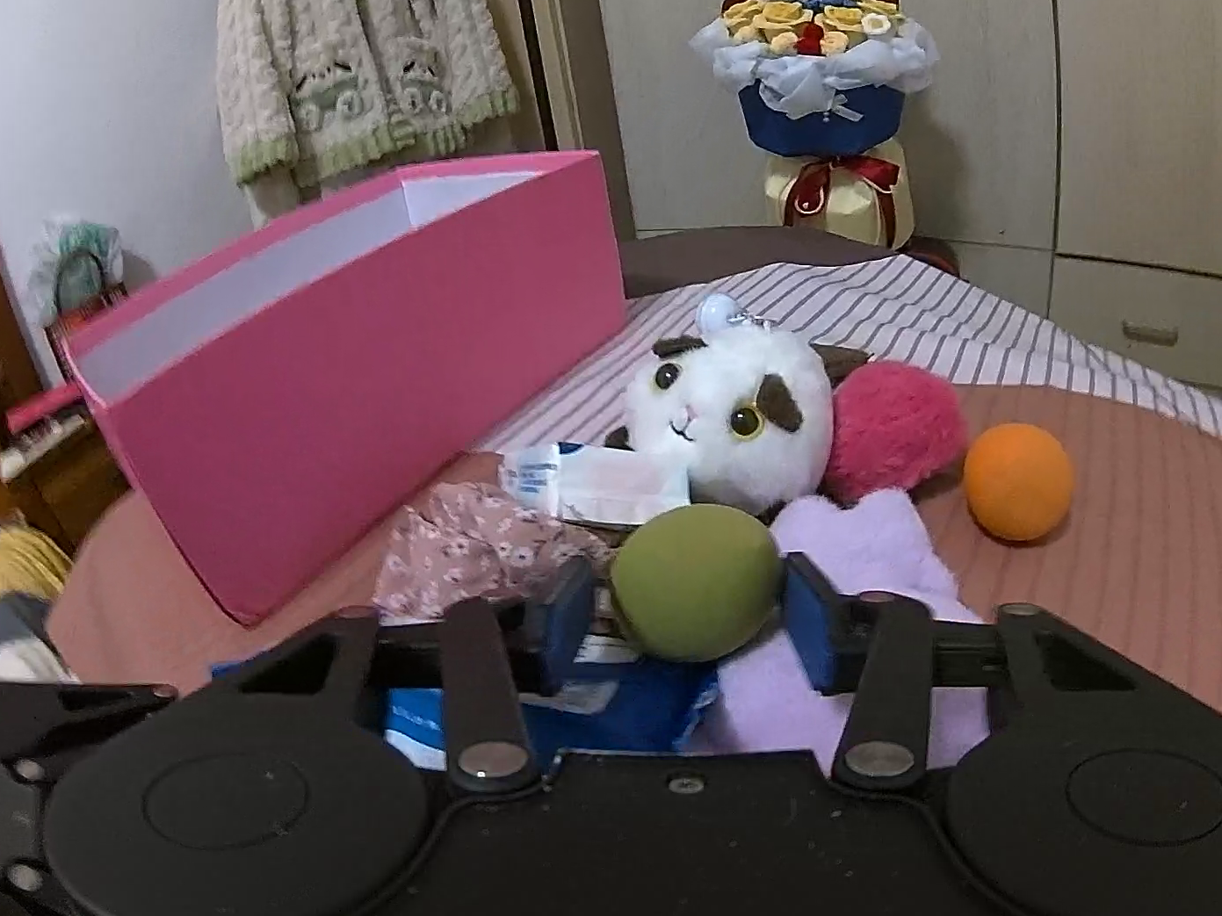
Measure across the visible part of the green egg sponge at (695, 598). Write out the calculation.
Real size: about 3.5 cm
Endpoints: (695, 504), (695, 662)
Apparent size = 662 - 504 = 158 px
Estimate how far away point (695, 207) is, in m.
1.05
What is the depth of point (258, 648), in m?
0.20
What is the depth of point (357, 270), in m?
0.23
